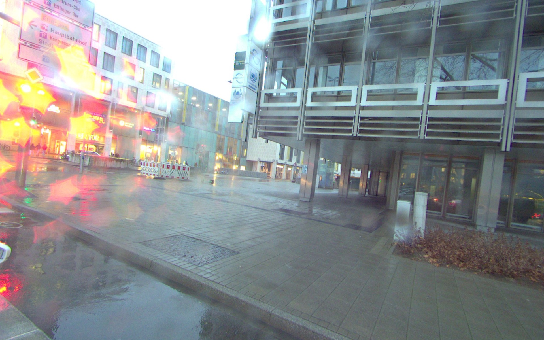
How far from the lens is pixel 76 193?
9399mm

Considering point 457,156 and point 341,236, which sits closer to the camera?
point 341,236

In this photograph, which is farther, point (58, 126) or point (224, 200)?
point (58, 126)

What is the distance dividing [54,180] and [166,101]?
44624 millimetres

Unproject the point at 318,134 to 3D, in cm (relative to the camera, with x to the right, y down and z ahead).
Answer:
(201, -186, 1240)

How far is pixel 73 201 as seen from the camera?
8021 mm

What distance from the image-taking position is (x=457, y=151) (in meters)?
12.6

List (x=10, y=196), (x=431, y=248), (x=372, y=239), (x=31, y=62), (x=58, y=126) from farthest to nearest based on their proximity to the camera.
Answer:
1. (x=58, y=126)
2. (x=31, y=62)
3. (x=10, y=196)
4. (x=372, y=239)
5. (x=431, y=248)

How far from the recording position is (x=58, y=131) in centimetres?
4933

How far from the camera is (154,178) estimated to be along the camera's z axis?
806 inches

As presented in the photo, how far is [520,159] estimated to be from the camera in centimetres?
1241

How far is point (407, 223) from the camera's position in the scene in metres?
7.41

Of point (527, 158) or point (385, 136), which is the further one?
point (527, 158)

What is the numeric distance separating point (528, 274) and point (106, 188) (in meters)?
12.9

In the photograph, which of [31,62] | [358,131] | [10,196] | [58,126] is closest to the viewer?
[10,196]

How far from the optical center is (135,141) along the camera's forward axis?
51720mm

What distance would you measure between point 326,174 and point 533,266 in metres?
37.5

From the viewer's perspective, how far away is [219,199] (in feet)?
38.2

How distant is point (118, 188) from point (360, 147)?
12.0 m

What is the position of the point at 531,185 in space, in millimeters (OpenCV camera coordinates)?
(23443, 678, 25363)

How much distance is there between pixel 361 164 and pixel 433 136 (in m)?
19.3

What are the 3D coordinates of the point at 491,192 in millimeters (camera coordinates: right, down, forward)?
(8301, 534, 10644)

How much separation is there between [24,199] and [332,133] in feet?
35.0
